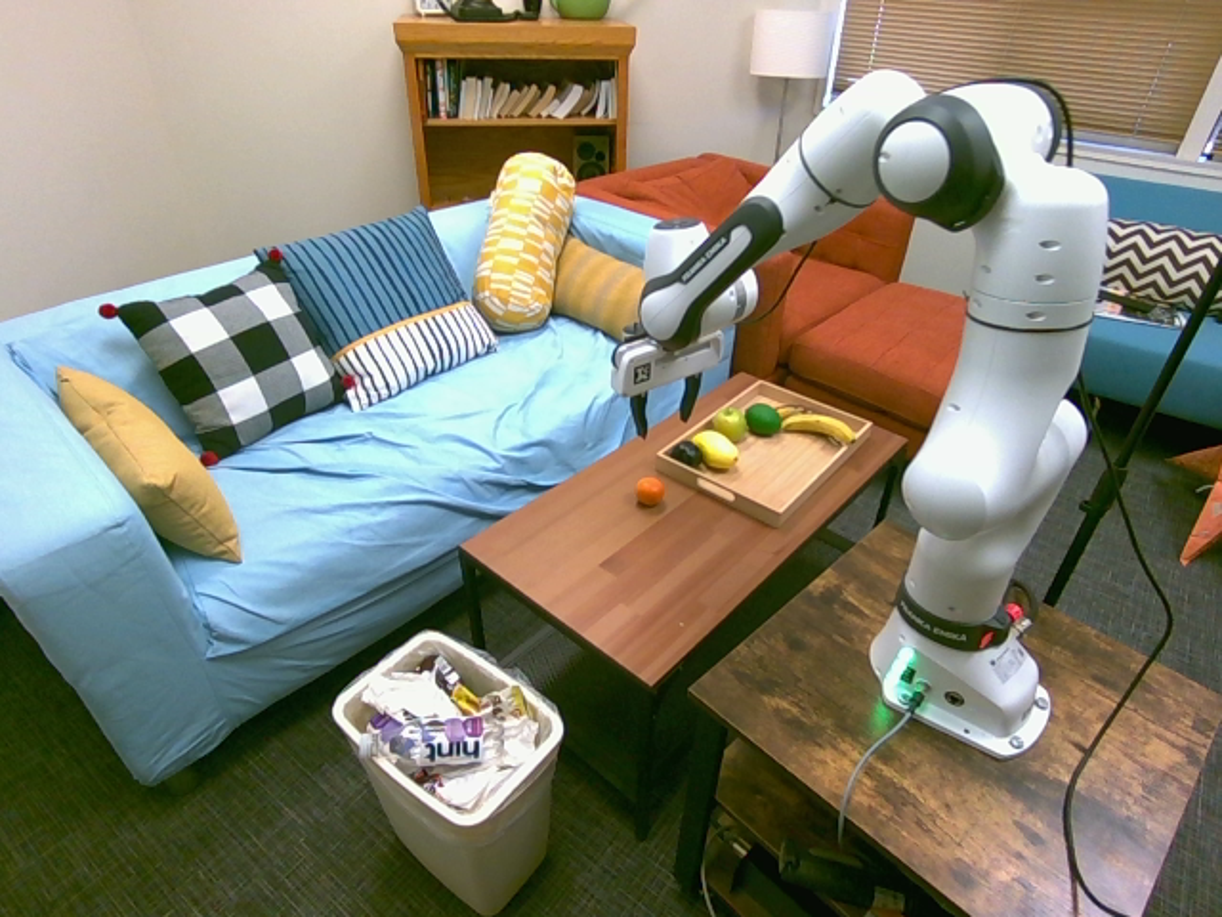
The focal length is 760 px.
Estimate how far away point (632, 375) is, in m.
1.152
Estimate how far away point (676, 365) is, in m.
1.195
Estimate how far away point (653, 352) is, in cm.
115.2
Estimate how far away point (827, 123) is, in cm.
78.1
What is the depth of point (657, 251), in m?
1.064
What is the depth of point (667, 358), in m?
1.178
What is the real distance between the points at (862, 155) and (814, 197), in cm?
6.9
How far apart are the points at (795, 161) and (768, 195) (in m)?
0.045
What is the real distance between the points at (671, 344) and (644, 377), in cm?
16.9
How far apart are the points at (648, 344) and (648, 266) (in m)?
0.122
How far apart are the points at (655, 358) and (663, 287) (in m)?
0.204
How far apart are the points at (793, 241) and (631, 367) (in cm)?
34.3
